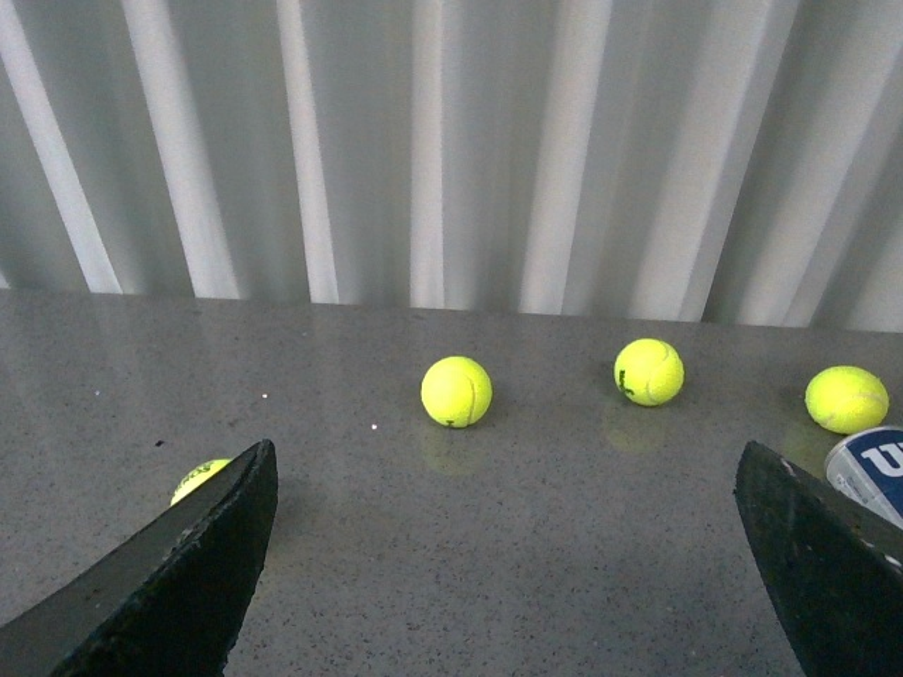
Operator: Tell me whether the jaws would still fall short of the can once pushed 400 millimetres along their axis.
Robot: No
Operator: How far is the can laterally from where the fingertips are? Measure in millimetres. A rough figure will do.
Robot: 290 millimetres to the right, more or less.
